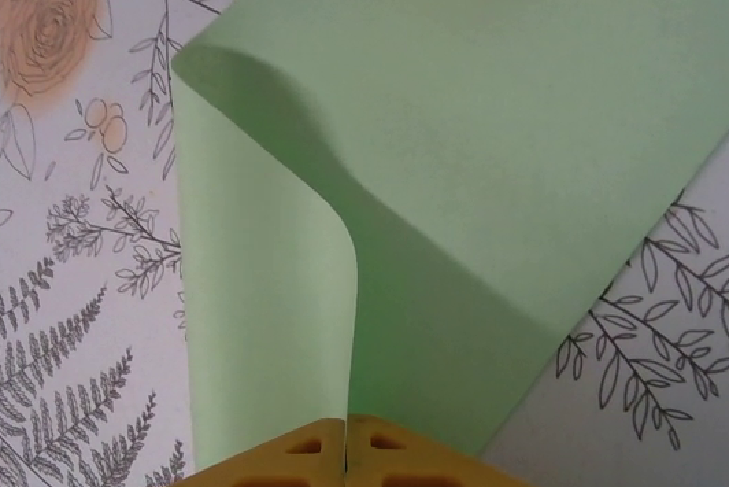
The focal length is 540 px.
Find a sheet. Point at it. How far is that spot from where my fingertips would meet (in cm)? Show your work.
Where the fingertips would meet: pixel (345, 445), depth ≈ 9.4 cm
Sheet: pixel (520, 126), depth ≈ 9.1 cm
Ahead = object depth - fingertip depth = 9.1 - 9.4 = -0.3 cm
Right of the fingertips ≈ 2.9 cm
Down from the fingertips ≈ -5.5 cm
Distance = sqrt(ahead^2 + right^2 + down^2) = sqrt((-0.3)^2 + 2.9^2 + (-5.5)^2) = 6.2 cm
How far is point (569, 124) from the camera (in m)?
0.087
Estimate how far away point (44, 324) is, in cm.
14.3
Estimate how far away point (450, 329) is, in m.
0.093
